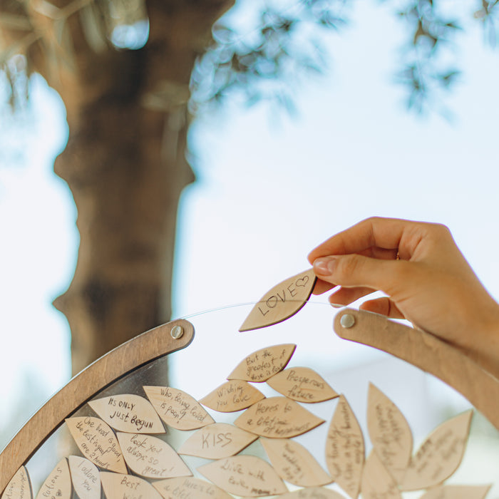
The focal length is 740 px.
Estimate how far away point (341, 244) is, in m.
0.729
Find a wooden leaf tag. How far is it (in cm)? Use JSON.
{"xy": [388, 433], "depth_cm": 55.8}
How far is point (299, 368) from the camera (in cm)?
61.4
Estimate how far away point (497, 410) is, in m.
0.550
